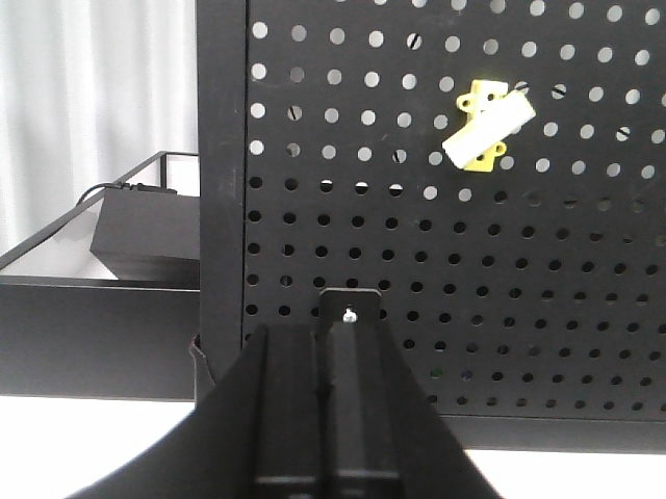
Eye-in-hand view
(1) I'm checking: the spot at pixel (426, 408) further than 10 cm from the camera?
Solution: nope
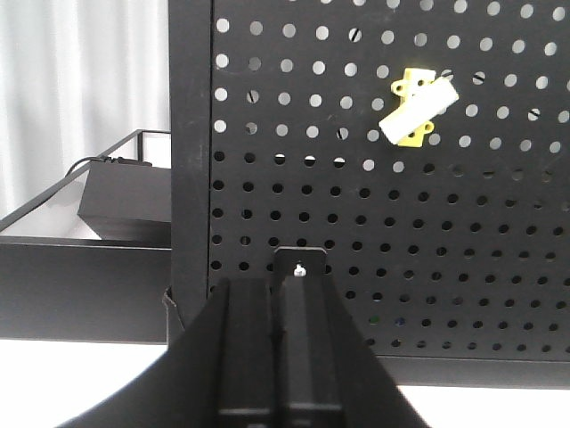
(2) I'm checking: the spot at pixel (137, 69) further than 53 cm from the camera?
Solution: yep
